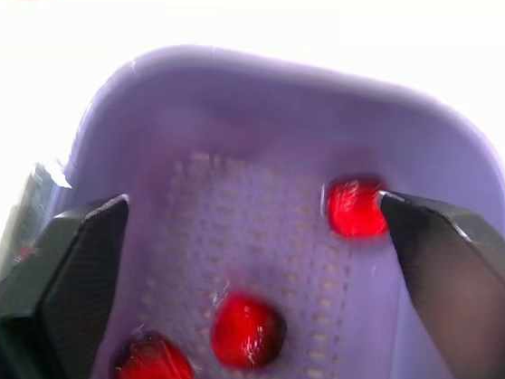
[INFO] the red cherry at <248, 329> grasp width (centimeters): 3.2
